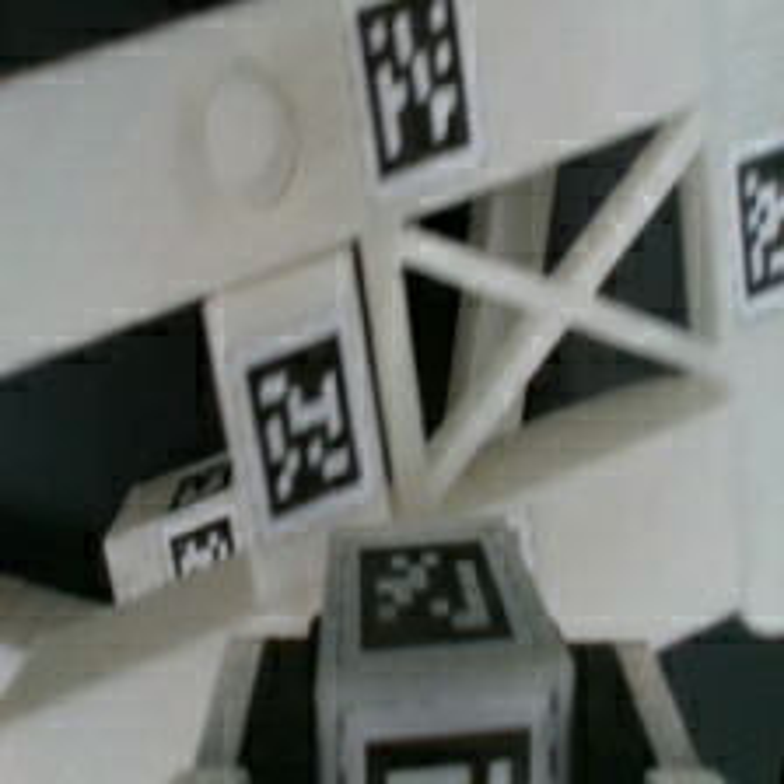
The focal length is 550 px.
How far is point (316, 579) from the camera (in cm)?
11.9
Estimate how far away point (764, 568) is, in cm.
14.4
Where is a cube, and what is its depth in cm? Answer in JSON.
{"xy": [180, 523], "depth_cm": 18.4}
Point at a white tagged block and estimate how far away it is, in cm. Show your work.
Location: (288, 351)
Endpoints: (230, 437), (375, 413)
Size in the image = √((375 − 230)² + (437 − 413)²) = 147 px
Real size ≈ 3.0 cm
Distance from the camera = focal length × real size ÷ size in the image = 550 × 3.0 ÷ 147 = 11.2 cm
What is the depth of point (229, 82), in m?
0.097
